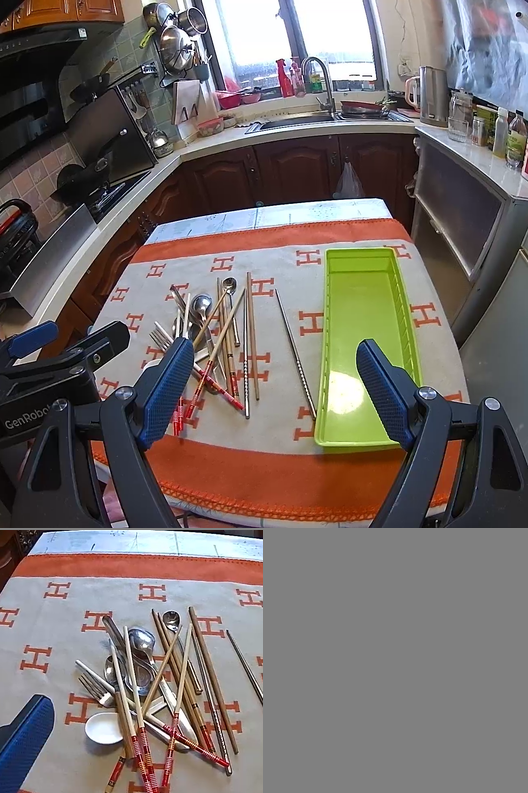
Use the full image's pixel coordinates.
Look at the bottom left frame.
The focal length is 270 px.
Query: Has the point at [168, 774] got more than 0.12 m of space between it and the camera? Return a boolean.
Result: true
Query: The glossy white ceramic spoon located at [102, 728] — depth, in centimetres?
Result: 30.4 cm, roughly.
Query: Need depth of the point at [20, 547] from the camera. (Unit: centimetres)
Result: It's roughly 66.6 cm from the lens.
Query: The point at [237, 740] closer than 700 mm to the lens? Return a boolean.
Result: true
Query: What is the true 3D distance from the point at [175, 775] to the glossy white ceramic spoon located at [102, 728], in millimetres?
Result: Somewhere around 99 mm.
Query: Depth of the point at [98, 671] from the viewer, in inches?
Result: Approximately 14.5 in.
